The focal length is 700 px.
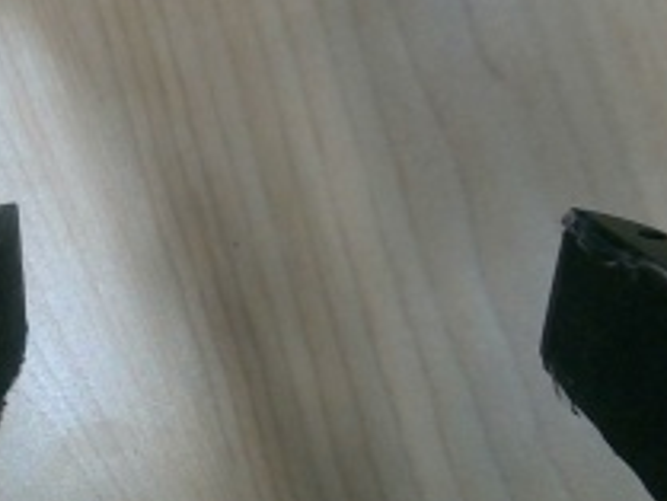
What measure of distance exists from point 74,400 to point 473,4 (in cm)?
12.7

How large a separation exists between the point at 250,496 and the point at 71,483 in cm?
4.1

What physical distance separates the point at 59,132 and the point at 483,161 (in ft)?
0.32

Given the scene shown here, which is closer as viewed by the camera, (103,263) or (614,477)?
(103,263)

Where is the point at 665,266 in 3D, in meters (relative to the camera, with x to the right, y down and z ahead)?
(0.036, 0.002, 0.083)

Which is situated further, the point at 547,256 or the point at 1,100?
the point at 547,256

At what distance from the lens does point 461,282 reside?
0.17m

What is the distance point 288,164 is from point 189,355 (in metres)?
0.05

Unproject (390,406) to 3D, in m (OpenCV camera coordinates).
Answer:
(0.012, 0.035, 0.164)

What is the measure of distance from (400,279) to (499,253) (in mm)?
23

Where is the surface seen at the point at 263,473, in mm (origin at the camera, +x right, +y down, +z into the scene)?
(-16, 51, 160)

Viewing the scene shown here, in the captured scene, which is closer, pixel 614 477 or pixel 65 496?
pixel 65 496

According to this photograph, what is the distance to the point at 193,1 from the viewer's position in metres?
0.15

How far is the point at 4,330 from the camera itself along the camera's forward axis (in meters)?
0.09

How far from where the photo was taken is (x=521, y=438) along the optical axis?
0.17 meters

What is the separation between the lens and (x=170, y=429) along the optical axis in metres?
0.16

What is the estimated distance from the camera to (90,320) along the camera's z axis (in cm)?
15.1

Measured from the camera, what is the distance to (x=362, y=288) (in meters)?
0.16

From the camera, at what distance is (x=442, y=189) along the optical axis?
163 mm

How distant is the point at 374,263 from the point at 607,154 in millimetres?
58

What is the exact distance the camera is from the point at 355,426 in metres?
0.16
